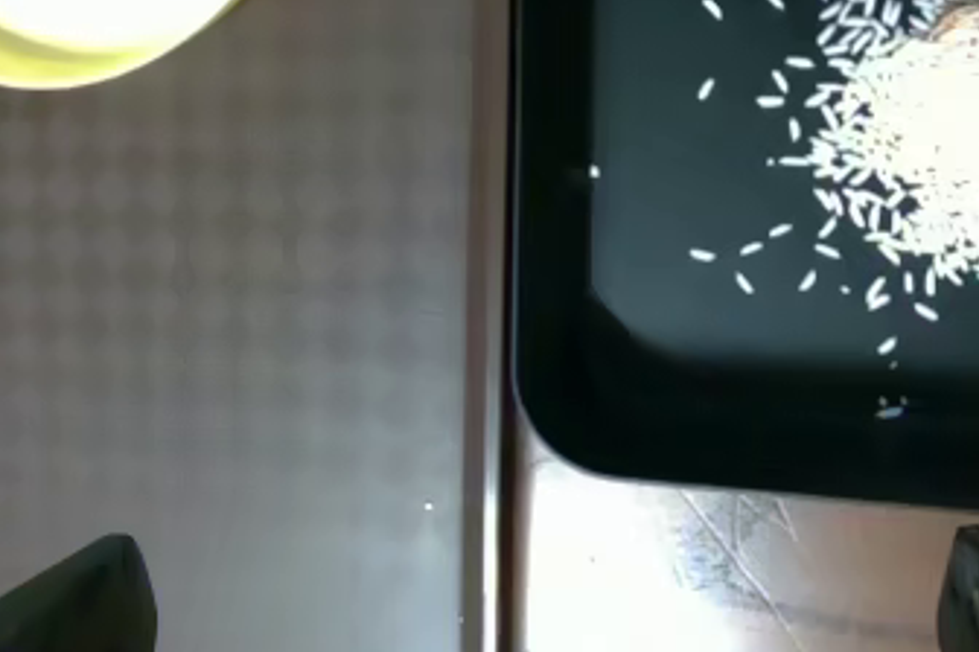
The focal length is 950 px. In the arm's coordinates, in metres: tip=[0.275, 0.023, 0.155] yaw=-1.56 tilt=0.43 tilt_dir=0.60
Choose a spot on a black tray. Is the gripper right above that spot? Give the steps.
Black tray: pixel (700, 385)
Spot straight below the gripper: (683, 356)
Gap right in the image: about 0.005 m
Gap up in the image: about -0.008 m
Image right, in the arm's axes = (cos(yaw), sin(yaw)) = (cos(-1.56), sin(-1.56)) = (0.011, -1.000)
Image up, in the arm's axes = (-sin(yaw), cos(yaw)) = (1.000, 0.011)
Move = gap right * image right + gap up * image up = 0.005 * (0.011, -1.000) + (-0.008) * (1.000, 0.011) = (-0.008, -0.005) m
New position = tip + move = (0.275, 0.023) + (-0.008, -0.005) = (0.267, 0.018) m
Distance to move = sqrt((-0.008)^2 + (-0.005)^2) = 0.009 m
Lined up (within 0.02 m)? 0.009 < 0.02, so yes
